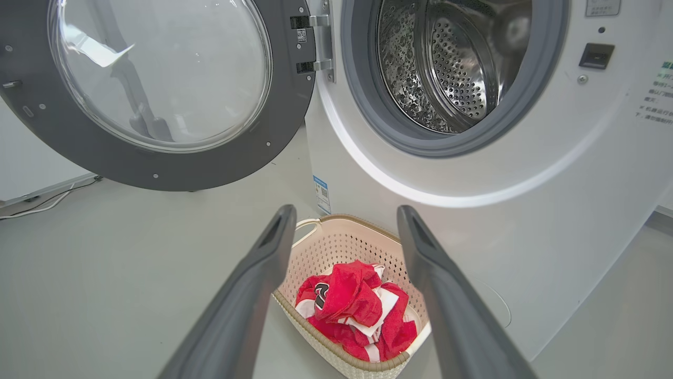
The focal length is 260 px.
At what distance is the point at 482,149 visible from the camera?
1.086ft

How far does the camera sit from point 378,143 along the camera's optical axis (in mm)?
456

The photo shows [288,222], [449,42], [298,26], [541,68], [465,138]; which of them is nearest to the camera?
[288,222]

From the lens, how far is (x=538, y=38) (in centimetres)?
24.1

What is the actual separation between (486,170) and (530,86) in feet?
0.356

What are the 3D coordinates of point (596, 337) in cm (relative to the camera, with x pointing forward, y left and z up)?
(44.0, -47.4, -23.1)

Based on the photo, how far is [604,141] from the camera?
224 mm

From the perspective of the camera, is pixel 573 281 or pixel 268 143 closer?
pixel 573 281

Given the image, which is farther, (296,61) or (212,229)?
(212,229)

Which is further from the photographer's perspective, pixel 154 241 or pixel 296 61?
pixel 154 241

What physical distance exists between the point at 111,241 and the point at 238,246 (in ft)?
1.246

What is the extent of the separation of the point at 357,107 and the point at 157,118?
0.319 meters

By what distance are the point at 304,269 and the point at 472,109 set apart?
1.852 ft

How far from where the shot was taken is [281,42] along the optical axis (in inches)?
16.40

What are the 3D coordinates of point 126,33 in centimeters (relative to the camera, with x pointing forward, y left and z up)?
(31.7, 27.1, 22.8)

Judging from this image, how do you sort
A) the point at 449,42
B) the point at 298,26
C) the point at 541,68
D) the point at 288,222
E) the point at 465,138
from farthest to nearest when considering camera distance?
the point at 449,42 → the point at 298,26 → the point at 465,138 → the point at 541,68 → the point at 288,222

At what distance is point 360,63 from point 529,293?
1.461ft

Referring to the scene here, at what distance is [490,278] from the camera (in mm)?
385

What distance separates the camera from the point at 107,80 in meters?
0.325

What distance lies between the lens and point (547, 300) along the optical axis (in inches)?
13.04

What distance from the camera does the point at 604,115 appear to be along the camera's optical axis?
22.2 cm

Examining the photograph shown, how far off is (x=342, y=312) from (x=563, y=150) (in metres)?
0.346

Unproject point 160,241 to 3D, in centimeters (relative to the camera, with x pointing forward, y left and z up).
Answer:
(70.0, 48.6, -8.8)
